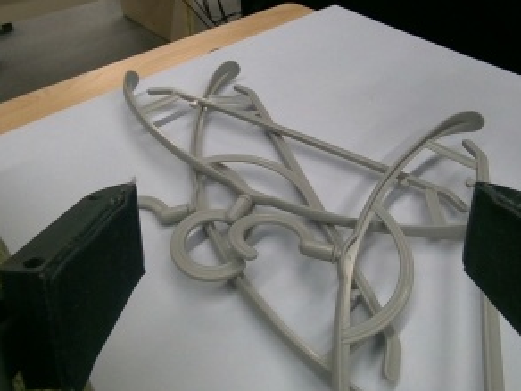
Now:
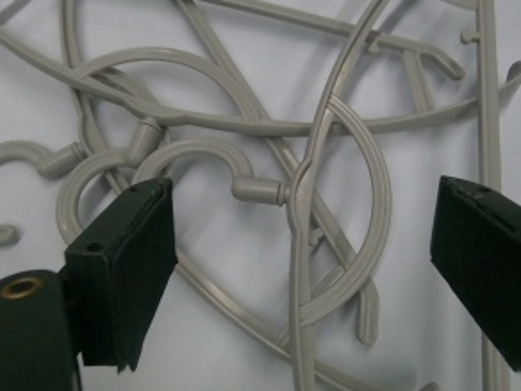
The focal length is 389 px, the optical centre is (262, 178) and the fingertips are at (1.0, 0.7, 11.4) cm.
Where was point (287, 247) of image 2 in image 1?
[334, 292]
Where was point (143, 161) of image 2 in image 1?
[237, 220]
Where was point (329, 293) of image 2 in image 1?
[363, 324]
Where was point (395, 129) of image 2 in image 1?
[419, 235]
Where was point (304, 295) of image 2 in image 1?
[345, 322]
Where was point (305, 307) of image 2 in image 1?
[346, 332]
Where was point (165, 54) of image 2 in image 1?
[259, 161]
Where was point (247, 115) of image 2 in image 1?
[312, 205]
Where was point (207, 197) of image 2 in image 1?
[275, 258]
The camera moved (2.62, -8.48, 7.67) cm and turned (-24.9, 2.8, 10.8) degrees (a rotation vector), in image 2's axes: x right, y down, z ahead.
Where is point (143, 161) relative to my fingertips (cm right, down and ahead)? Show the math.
Match in image 1: (237, 220)
Lens distortion: small
Corrected for the turn = (237, 220) rotated by (24.9, -2.8, -10.8) degrees = (208, 53)
Disparity in y = 53 − 161 = -108 px
Pixels from centre = 53 − 178 = -125 px
Depth = (focal length × move down − pixels from centre × move ahead) ÷ disparity = (389 × (-8.48) − (-125) × 7.67) ÷ (-108) = (-3298.72 − (-958.75)) ÷ (-108) = -2339.97 ÷ (-108) = 21.7 cm
Right of the camera = (x − centre x) × depth ÷ focal length = (143 − 262) × 21.7 ÷ 389 = -6.6 cm
Down from the camera = (y − centre y) × depth ÷ focal length = (161 − 178) × 21.7 ÷ 389 = -0.9 cm
Offset = (right, down, depth) − fingertips = (-6.6, -0.9, 21.7) − (1.0, 0.7, 11.4) = (-7.6, -1.6, 10.3) cm
Between the fingers? no
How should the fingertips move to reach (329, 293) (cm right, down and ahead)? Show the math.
Match in image 1: (363, 324)
Lens distortion: small
Corrected for the turn = (363, 324) rotated by (24.9, -2.8, -10.8) degrees = (347, 131)
Disparity in y = 131 − 293 = -162 px
Pixels from centre = 131 − 178 = -47 px
Depth = (focal length × move down − pixels from centre × move ahead) ÷ disparity = (389 × (-8.48) − (-47) × 7.67) ÷ (-162) = (-3298.72 − (-360.49)) ÷ (-162) = -2938.23 ÷ (-162) = 18.1 cm
Right of the camera = (x − centre x) × depth ÷ focal length = (329 − 262) × 18.1 ÷ 389 = 3.1 cm
Down from the camera = (y − centre y) × depth ÷ focal length = (293 − 178) × 18.1 ÷ 389 = 5.4 cm
Offset = (right, down, depth) − fingertips = (3.1, 5.4, 18.1) − (1.0, 0.7, 11.4) = (2.1, 4.7, 6.7) cm
Between the fingers? no
